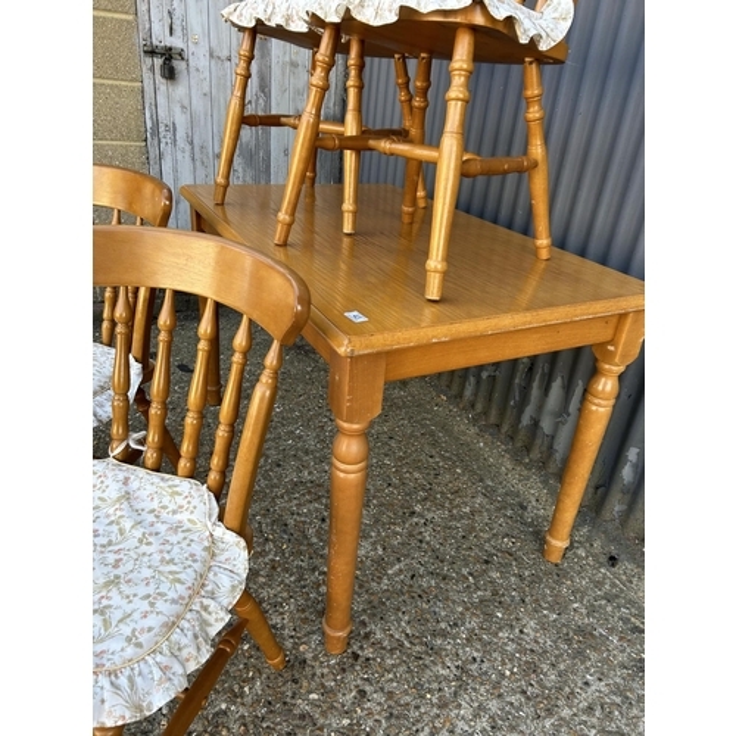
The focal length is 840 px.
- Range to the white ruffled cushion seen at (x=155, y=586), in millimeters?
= 1014
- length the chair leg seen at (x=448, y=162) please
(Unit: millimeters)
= 370
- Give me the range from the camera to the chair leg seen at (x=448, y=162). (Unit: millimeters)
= 1152
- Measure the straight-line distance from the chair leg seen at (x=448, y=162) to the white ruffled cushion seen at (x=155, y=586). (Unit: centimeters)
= 67.1
